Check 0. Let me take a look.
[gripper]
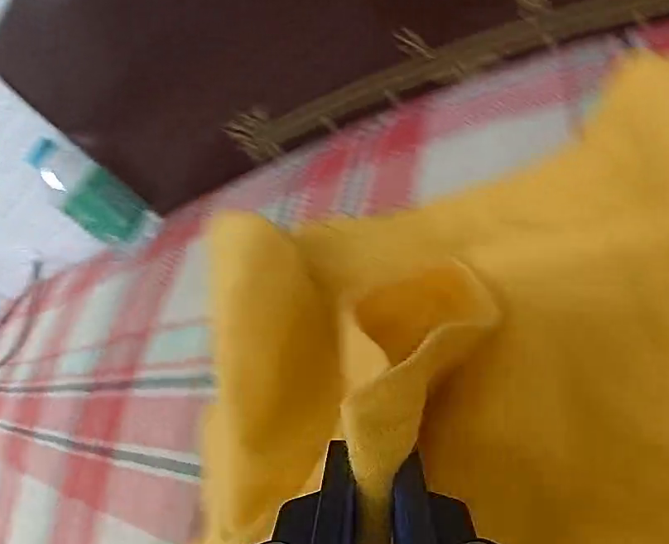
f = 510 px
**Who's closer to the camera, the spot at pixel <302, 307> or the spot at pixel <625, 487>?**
spot at pixel <625, 487>

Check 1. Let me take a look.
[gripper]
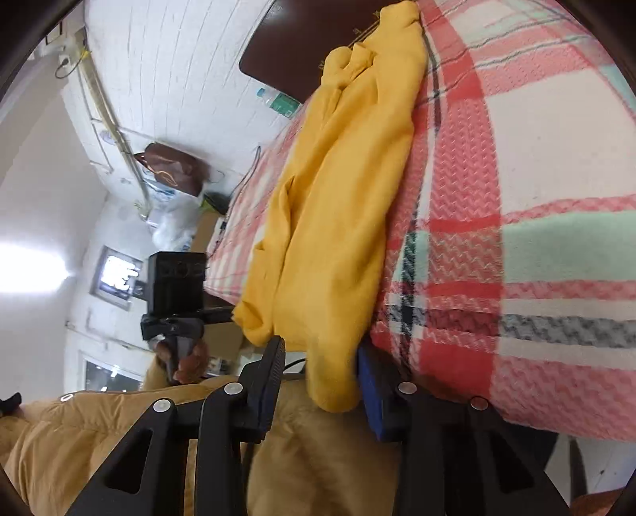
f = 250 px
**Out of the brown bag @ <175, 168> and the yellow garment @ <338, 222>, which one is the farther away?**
brown bag

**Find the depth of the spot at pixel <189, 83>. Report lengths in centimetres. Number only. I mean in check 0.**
33.7

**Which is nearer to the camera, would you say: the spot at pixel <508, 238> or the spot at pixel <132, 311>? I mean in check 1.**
spot at pixel <508, 238>

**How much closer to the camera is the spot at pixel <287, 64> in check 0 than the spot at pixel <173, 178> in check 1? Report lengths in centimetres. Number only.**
79.3

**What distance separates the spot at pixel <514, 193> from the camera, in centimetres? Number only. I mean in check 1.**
6.9

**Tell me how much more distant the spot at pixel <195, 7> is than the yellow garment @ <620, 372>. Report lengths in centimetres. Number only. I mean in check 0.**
17.9

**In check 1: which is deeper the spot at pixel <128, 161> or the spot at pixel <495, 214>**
spot at pixel <128, 161>

